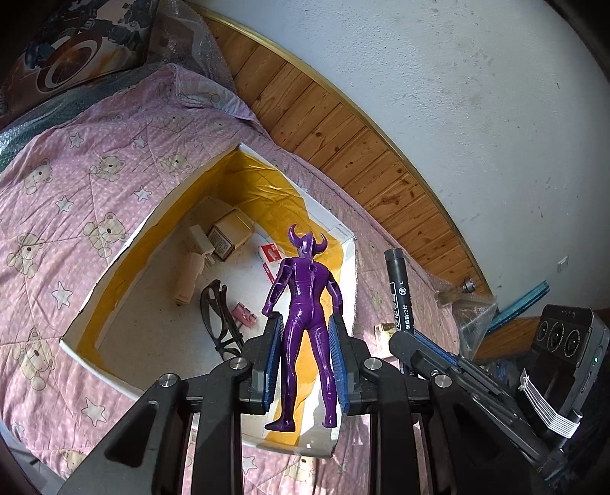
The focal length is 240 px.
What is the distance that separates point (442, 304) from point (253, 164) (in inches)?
37.16

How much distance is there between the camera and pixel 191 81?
38.5 cm

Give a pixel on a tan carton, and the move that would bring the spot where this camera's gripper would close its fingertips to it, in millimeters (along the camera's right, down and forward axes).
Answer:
(229, 236), offset (-99, -63, 165)

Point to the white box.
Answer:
(95, 305)

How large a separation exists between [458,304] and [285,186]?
1.05 m

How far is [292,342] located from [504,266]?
1.13 metres

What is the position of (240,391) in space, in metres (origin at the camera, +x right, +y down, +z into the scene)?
(-0.022, 0.045, 0.068)

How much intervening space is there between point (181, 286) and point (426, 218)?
0.74 m

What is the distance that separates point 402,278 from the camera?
0.499 feet

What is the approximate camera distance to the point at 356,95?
1.608ft

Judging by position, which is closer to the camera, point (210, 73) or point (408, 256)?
point (210, 73)

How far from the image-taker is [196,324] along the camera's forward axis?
256 millimetres

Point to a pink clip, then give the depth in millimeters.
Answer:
[244,314], 298 millimeters

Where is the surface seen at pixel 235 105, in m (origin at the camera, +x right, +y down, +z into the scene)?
(-0.185, -0.403, 0.504)

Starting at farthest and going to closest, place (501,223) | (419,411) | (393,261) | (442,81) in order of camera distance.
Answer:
1. (501,223)
2. (442,81)
3. (393,261)
4. (419,411)

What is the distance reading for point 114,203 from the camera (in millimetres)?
239

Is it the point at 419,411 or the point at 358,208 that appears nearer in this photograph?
the point at 419,411

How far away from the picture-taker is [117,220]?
23.6 cm

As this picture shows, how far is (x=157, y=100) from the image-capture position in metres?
0.36

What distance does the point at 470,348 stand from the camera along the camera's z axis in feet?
3.14
